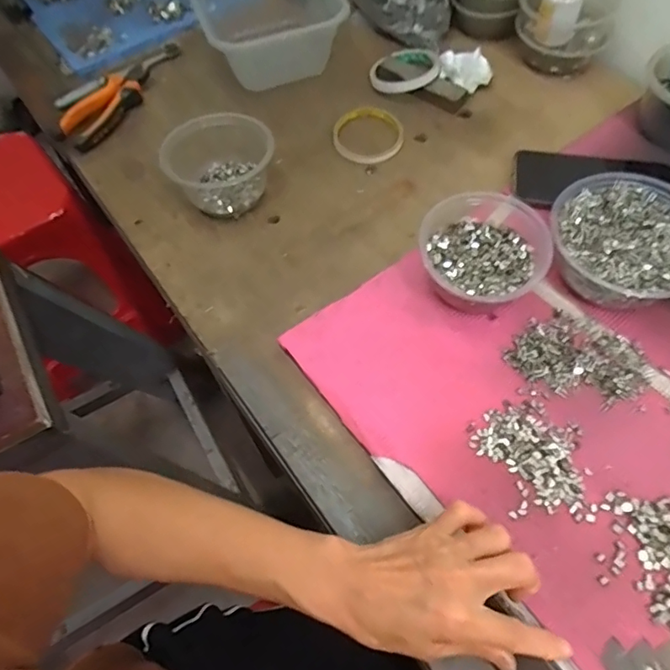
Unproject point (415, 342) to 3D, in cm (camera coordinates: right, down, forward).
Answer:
(7.3, 0.6, 48.4)

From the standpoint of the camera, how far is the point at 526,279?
0.454 m

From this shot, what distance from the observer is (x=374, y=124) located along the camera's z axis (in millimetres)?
636

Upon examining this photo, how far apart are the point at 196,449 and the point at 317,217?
82.6 cm

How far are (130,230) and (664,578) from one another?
56.8 cm

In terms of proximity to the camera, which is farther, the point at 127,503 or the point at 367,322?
the point at 367,322

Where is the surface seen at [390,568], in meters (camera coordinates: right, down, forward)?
(0.036, 0.153, 0.350)

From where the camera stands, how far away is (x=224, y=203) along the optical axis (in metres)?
0.563

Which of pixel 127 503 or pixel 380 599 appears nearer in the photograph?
pixel 380 599

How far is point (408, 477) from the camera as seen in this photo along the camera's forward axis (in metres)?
0.418

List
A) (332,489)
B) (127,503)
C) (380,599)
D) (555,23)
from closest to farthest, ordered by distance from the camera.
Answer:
1. (380,599)
2. (127,503)
3. (332,489)
4. (555,23)

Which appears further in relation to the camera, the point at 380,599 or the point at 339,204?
the point at 339,204

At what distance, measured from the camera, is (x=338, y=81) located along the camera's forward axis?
2.225ft

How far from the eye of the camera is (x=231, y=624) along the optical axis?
0.560 m

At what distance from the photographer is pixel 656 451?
0.420 meters

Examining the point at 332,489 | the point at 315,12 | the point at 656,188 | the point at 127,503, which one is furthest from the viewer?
the point at 315,12

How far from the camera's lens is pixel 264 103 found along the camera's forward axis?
67.2 centimetres

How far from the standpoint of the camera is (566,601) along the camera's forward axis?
0.371m

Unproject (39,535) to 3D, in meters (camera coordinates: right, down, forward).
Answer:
(-0.186, 0.127, 0.337)

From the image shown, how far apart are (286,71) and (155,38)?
210 millimetres

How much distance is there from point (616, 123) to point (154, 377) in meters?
0.890

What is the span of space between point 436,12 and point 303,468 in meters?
0.587

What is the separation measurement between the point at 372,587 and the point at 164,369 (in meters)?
0.806
